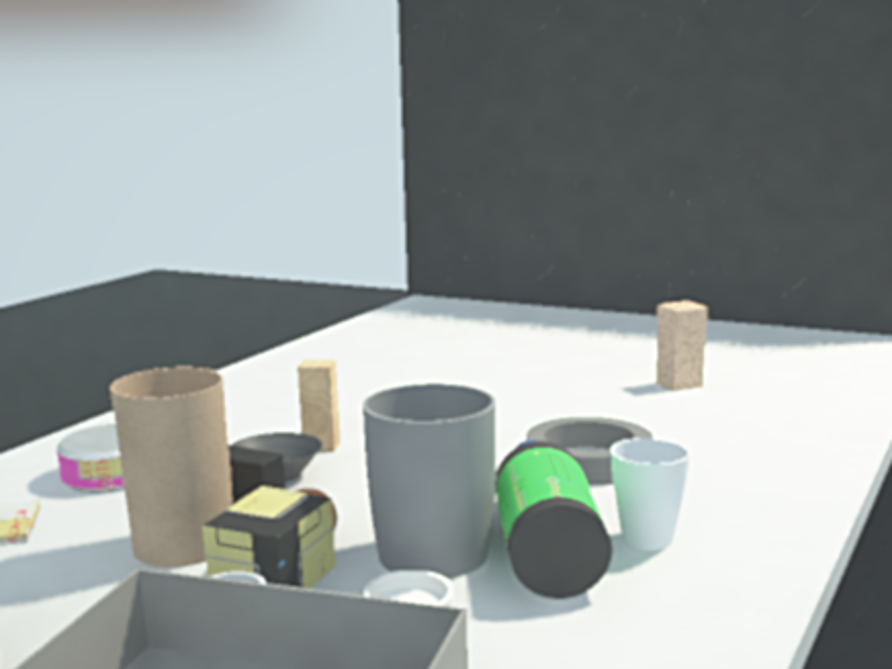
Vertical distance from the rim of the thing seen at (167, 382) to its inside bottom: 5 inches
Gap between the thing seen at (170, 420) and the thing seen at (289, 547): 1 inch
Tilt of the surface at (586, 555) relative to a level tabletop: 90°
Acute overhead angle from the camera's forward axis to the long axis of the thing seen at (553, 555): 2°
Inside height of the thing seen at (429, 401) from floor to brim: 4 inches
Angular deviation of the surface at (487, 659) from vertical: 90°
